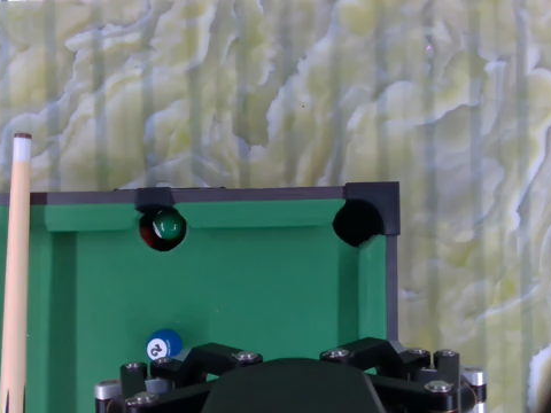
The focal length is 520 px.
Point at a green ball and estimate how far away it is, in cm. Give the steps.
Position in the image: (169, 224)
Edge pixels: (153, 226), (184, 226)
Apparent size = 184 - 153 = 31 px
Physical size ≈ 2.3 cm
Depth = focal length * physical size / apparent size = 520 * 2.3 / 31 = 38.6 cm
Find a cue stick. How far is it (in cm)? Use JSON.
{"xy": [13, 368], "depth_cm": 34.9}
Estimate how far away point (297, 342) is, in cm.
38.2
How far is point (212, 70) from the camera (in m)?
0.431
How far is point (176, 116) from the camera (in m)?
0.432
